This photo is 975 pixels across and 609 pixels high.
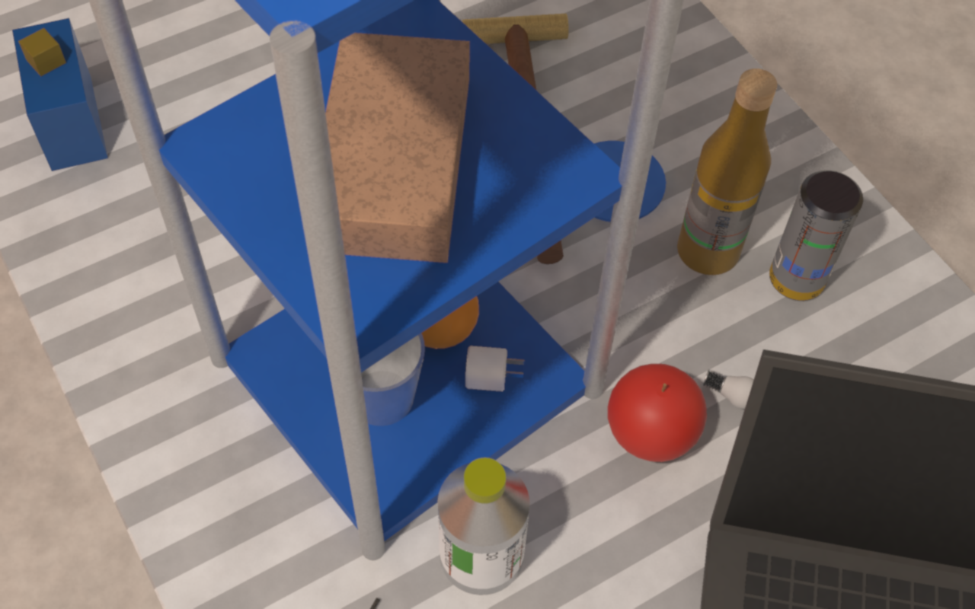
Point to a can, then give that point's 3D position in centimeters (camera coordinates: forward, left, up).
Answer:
(815,234), at (106.2, -28.0, 5.9)

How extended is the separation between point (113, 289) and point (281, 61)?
68.0cm

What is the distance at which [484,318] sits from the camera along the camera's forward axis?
43.87 inches

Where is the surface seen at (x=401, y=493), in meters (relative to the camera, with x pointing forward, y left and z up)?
(1.023, 0.070, -0.156)

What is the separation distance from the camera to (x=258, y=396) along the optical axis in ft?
3.50

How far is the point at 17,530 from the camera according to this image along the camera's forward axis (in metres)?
2.00

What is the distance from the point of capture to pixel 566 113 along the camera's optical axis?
1266 millimetres

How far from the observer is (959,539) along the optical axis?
38.26 inches

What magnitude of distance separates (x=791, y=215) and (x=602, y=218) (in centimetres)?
19.1

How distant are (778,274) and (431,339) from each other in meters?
0.33

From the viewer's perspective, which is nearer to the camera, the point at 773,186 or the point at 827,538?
the point at 827,538

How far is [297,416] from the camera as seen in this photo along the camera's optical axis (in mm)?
1059

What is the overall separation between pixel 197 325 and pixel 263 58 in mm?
328

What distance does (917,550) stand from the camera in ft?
3.24

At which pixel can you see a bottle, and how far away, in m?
(482, 526), 0.899 m

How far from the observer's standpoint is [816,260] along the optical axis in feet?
3.58

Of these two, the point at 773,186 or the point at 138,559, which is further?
the point at 138,559

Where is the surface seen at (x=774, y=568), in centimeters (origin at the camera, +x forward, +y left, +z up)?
(99.8, -23.0, -21.2)
